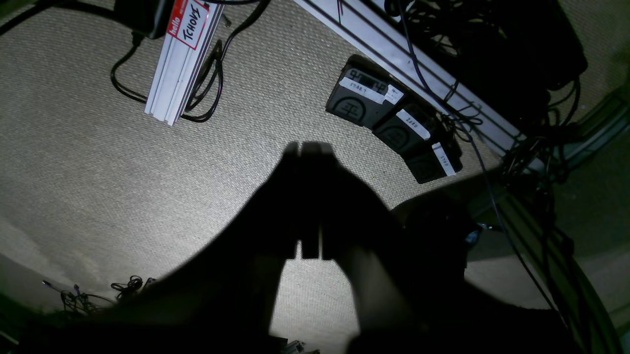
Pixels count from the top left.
How far back from the lens is the labelled rail @ [180, 59], in mm?
Answer:
about 456 millimeters
How much distance separates the camera from the point at [569, 280], in mm?
Answer:
about 477 millimeters
Please report the distance between the lens and the point at [319, 18]. In mm, please.
Answer:
about 459 millimeters
Looking at this photo, what's the depth of the point at [269, 14], in mm?
Answer:
about 501 millimeters
